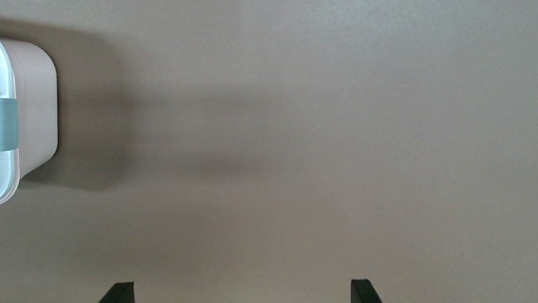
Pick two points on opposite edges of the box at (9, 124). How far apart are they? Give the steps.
True size ≈ 21.2 cm
Endpoints: (9, 40), (9, 198)
Apparent size = 198 - 40 = 158 px
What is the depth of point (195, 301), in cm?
68.7
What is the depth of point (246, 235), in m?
0.640
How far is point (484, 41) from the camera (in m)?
0.525
